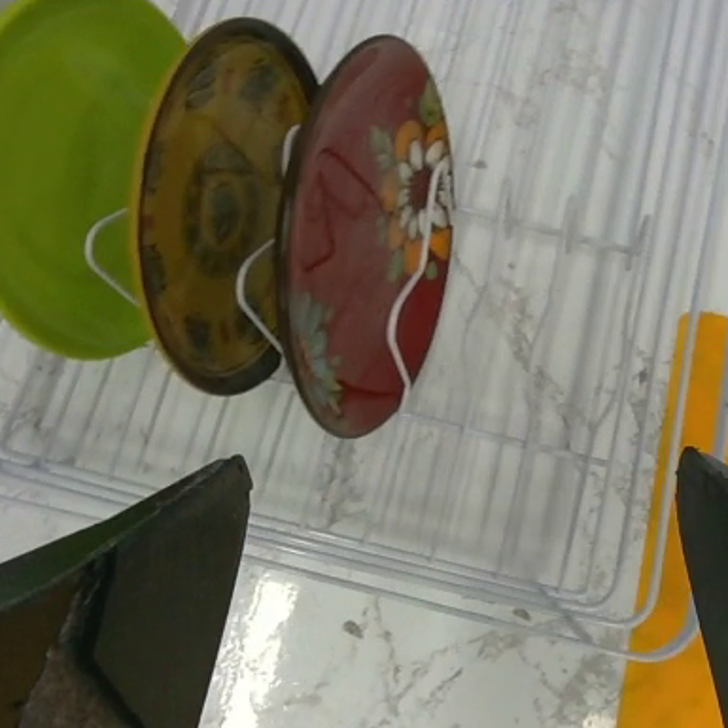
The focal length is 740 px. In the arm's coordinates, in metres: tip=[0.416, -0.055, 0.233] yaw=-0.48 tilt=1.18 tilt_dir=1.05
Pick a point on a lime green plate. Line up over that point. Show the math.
Lime green plate: pixel (65, 76)
Where the gripper would land: (421, 555)
Gap right in the picture ~ -0.140 m
Gap up in the picture ~ 0.164 m
Picture right, in the arm's axes = (cos(yaw), sin(yaw)) = (cos(-0.48), sin(-0.48)) = (0.887, -0.462)
Picture up, in the arm's axes = (-sin(yaw), cos(yaw)) = (0.462, 0.887)
Move = gap right * picture right + gap up * picture up = -0.140 * (0.887, -0.462) + 0.164 * (0.462, 0.887) = (-0.048, 0.210) m
Goal = tip + move = (0.416, -0.055) + (-0.048, 0.210) = (0.368, 0.155) m
Distance to move = sqrt((-0.048)**2 + 0.210**2) = 0.215 m
Lined up already (within 0.02 m)? 0.215 >= 0.02, so no
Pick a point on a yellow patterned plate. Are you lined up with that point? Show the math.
Yellow patterned plate: pixel (241, 87)
Where the gripper would land: (421, 555)
Gap right in the picture ~ -0.078 m
Gap up in the picture ~ 0.172 m
Picture right, in the arm's axes = (cos(yaw), sin(yaw)) = (cos(-0.48), sin(-0.48)) = (0.887, -0.462)
Picture up, in the arm's axes = (-sin(yaw), cos(yaw)) = (0.462, 0.887)
Move = gap right * picture right + gap up * picture up = -0.078 * (0.887, -0.462) + 0.172 * (0.462, 0.887) = (0.010, 0.189) m
Goal = tip + move = (0.416, -0.055) + (0.010, 0.189) = (0.426, 0.134) m
Distance to move = sqrt(0.010**2 + 0.189**2) = 0.189 m
Lined up (within 0.02 m)? 0.189 >= 0.02, so no
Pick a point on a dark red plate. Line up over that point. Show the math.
Dark red plate: pixel (371, 144)
Where the gripper would land: (421, 555)
Gap right in the picture ~ -0.026 m
Gap up in the picture ~ 0.151 m
Picture right, in the arm's axes = (cos(yaw), sin(yaw)) = (cos(-0.48), sin(-0.48)) = (0.887, -0.462)
Picture up, in the arm's axes = (-sin(yaw), cos(yaw)) = (0.462, 0.887)
Move = gap right * picture right + gap up * picture up = -0.026 * (0.887, -0.462) + 0.151 * (0.462, 0.887) = (0.047, 0.146) m
Goal = tip + move = (0.416, -0.055) + (0.047, 0.146) = (0.463, 0.091) m
Distance to move = sqrt(0.047**2 + 0.146**2) = 0.153 m
Lined up already (within 0.02 m)? 0.153 >= 0.02, so no
